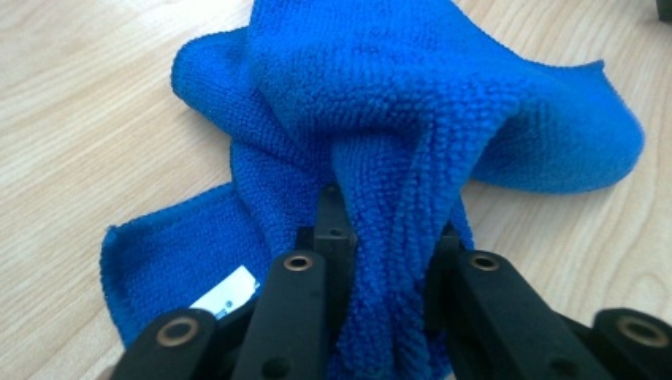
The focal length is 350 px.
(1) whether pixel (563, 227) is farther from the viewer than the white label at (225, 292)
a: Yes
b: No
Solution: a
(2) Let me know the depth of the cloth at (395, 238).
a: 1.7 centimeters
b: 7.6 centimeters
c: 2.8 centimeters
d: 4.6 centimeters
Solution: b
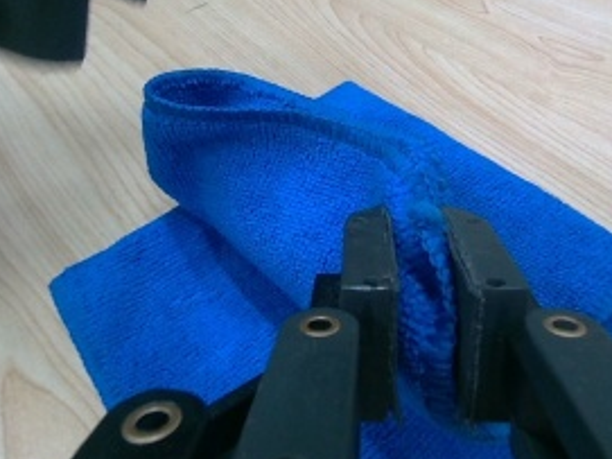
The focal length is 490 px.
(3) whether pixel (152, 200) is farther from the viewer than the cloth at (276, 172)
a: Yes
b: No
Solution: a
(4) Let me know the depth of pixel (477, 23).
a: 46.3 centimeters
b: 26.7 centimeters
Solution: b
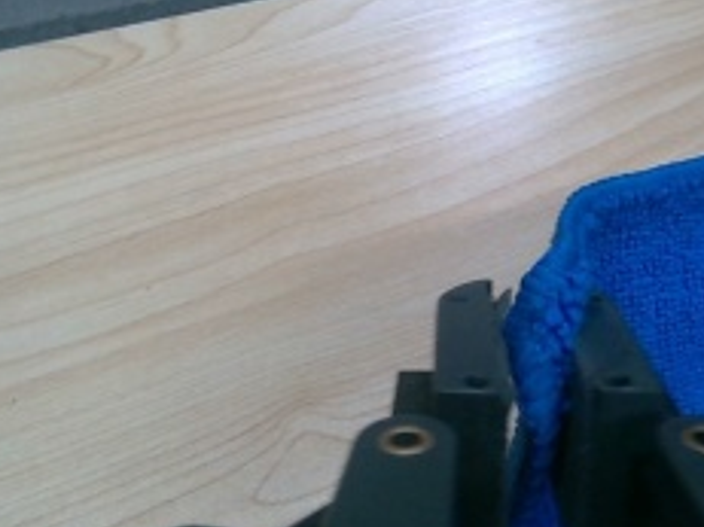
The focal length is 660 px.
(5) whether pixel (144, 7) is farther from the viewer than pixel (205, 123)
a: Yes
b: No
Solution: a
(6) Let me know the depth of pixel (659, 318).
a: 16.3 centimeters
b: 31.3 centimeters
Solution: a
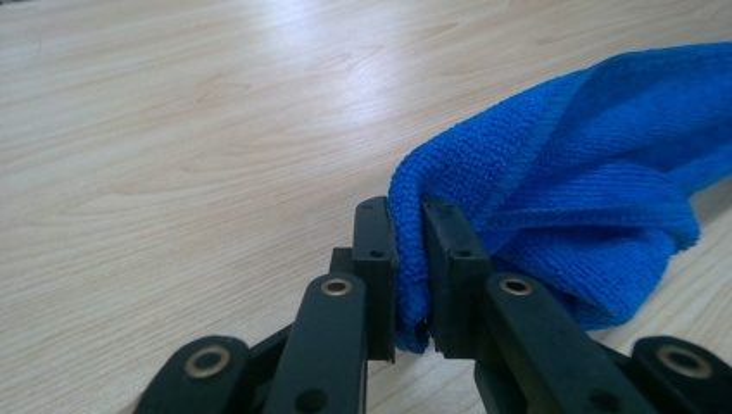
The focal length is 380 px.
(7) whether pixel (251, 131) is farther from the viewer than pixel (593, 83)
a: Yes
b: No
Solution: a
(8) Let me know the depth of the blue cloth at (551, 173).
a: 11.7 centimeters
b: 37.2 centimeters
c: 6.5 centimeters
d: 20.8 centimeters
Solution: a
